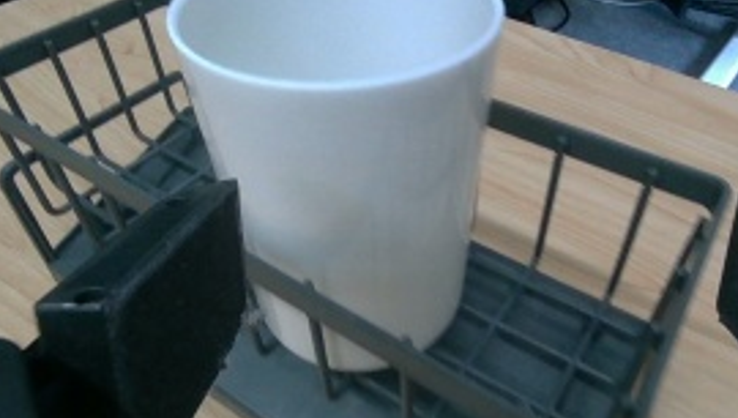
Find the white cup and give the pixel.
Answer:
(343, 118)

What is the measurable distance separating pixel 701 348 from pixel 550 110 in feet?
0.560

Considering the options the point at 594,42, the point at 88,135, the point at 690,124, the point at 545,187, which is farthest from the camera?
the point at 594,42

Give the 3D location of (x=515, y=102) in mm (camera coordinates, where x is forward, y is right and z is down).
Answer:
(360, 91, -66)

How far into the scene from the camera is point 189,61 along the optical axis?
11.8cm

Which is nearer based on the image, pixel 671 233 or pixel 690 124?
pixel 671 233

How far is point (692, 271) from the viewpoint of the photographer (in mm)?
134

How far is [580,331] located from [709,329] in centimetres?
8.0

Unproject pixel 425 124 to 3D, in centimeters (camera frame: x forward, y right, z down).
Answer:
(11.7, 1.1, -1.7)

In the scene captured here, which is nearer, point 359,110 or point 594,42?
point 359,110

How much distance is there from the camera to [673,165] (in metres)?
0.155

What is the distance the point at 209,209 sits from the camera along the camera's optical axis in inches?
3.24

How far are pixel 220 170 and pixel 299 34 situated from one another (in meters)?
0.048

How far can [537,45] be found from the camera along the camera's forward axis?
16.09 inches

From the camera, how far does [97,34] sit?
9.33 inches

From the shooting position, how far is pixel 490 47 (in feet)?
0.392

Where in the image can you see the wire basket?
(608,405)

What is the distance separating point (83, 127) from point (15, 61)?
0.127 feet

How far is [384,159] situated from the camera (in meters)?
0.120
